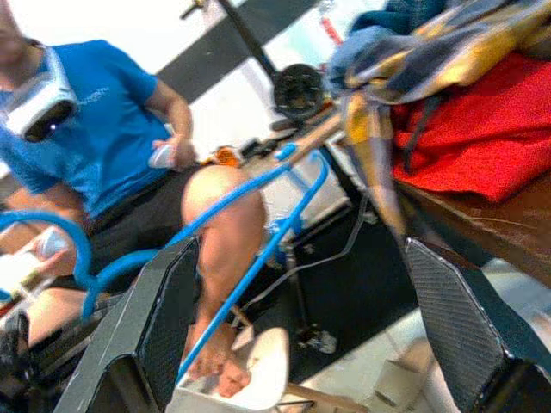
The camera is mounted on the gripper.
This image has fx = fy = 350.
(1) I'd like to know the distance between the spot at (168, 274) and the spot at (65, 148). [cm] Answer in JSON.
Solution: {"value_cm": 92.5}
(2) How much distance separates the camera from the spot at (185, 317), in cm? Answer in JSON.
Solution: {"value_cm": 9.1}
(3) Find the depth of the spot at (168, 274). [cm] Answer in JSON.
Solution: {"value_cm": 8.4}
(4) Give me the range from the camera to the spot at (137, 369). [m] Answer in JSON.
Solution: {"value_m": 0.067}
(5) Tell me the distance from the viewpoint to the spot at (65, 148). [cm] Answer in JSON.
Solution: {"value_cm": 84.9}
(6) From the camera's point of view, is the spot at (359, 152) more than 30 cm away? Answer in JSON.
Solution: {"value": true}
